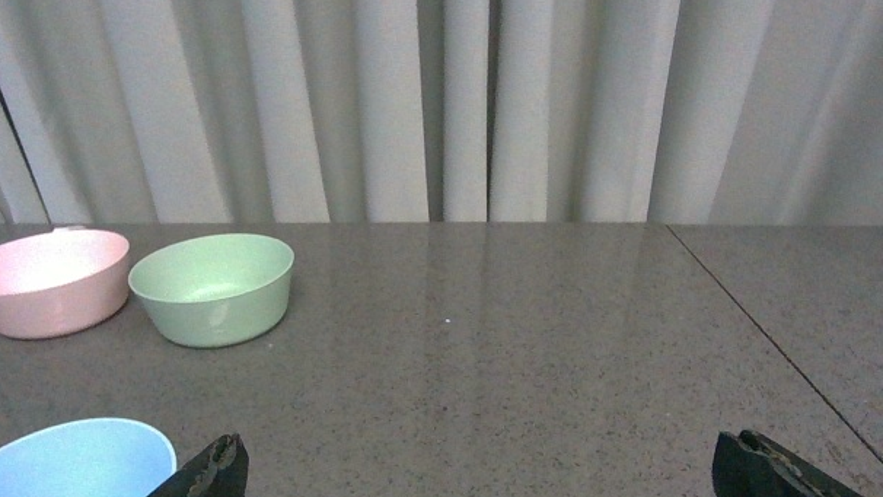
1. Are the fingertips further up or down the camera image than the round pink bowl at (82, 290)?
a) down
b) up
a
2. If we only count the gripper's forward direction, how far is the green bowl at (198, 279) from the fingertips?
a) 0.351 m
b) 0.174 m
a
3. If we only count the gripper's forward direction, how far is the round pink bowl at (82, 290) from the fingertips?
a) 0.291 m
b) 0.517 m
a
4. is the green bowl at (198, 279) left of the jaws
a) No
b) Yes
b
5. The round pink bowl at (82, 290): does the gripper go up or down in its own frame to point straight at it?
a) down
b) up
a
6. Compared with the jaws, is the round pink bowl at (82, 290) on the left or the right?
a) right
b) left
b
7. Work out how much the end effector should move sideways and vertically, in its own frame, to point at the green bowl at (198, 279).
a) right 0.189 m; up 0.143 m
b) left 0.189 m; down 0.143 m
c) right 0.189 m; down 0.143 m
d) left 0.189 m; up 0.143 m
b
